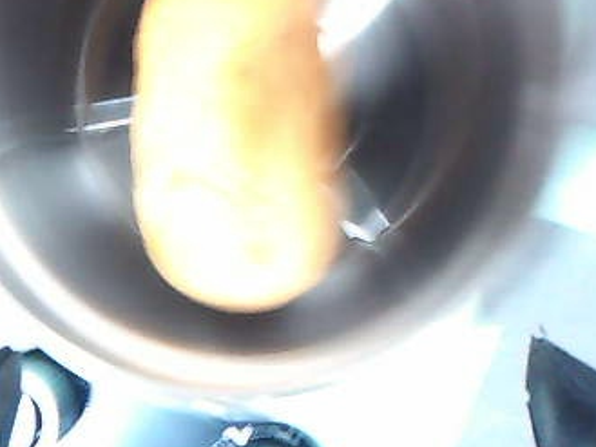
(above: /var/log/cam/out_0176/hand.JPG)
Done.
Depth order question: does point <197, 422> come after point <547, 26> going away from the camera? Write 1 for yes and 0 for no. 1
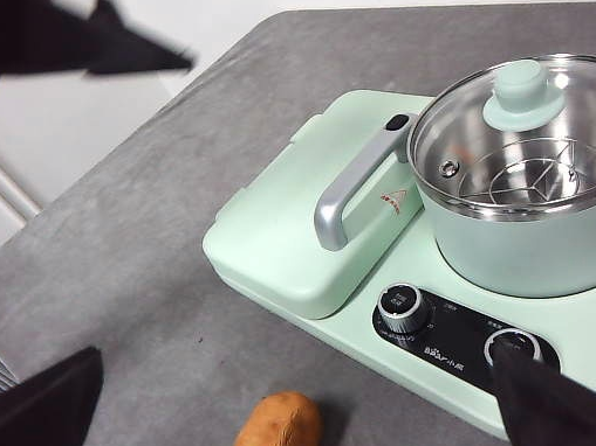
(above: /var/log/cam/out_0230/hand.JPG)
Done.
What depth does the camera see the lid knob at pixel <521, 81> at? approximately 32.6 cm
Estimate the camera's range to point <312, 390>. approximately 44.9 cm
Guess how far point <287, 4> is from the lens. approximately 104.1 cm
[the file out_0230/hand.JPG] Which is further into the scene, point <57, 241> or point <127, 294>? point <57, 241>
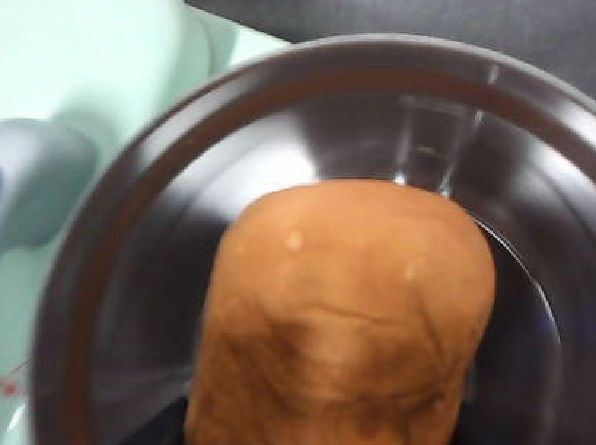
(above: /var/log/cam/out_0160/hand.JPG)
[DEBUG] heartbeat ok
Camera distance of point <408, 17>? approximately 29.5 cm
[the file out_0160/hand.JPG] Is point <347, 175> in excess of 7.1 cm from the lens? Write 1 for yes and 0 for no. 1
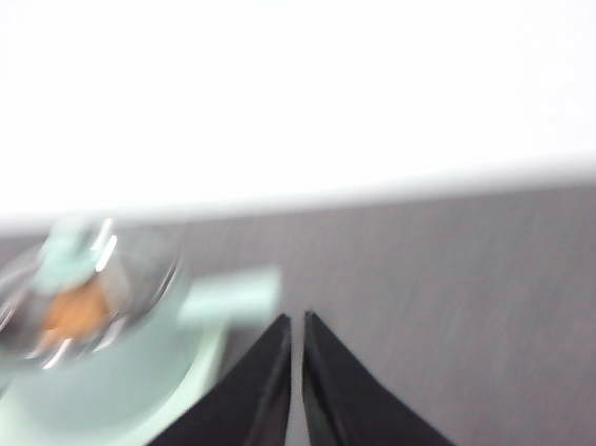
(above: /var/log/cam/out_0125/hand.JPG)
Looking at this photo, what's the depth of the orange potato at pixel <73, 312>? approximately 37.4 cm
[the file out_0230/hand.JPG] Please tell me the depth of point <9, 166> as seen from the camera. approximately 132.2 cm
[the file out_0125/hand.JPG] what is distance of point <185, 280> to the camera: approximately 41.1 cm
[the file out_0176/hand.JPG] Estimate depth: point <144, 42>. approximately 20.2 cm
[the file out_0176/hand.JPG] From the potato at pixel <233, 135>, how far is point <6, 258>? approximately 6.2 cm
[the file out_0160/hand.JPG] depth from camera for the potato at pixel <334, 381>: approximately 9.7 cm
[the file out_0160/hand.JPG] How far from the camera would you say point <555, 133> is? approximately 14.7 cm
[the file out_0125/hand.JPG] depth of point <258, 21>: approximately 65.5 cm
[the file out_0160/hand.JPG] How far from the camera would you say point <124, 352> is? approximately 16.5 cm
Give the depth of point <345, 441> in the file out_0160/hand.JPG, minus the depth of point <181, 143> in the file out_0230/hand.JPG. -76.1 cm
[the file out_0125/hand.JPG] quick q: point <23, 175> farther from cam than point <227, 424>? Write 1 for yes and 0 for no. 1
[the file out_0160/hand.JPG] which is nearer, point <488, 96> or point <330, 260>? point <330, 260>
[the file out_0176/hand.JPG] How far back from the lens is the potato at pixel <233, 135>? approximately 18.5 cm
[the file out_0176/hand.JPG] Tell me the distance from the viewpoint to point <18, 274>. approximately 19.5 cm
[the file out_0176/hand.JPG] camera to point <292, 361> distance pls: approximately 19.2 cm
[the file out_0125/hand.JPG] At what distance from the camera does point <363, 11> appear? approximately 64.3 cm
